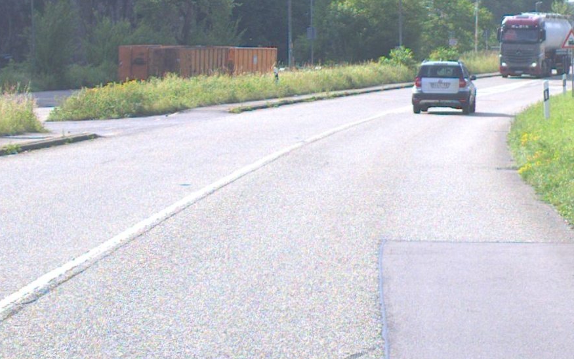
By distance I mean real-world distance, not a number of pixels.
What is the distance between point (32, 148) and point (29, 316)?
23.7 metres

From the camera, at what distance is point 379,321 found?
45.8 feet

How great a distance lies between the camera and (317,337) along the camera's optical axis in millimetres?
13053

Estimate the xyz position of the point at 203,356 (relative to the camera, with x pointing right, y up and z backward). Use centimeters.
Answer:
(-45, -95, -1217)

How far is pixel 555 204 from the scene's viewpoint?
26.2 metres

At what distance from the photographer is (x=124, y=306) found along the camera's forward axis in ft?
48.0

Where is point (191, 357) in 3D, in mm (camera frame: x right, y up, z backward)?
(-511, -949, -12168)

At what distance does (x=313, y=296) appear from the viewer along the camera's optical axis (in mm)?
15367

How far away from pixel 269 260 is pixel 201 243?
162cm

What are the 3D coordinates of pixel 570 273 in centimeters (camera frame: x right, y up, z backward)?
(221, -73, -1755)

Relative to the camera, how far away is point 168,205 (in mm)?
24934

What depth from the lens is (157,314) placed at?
14.2 m

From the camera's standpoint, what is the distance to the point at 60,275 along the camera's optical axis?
651 inches

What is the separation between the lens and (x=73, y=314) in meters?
14.0
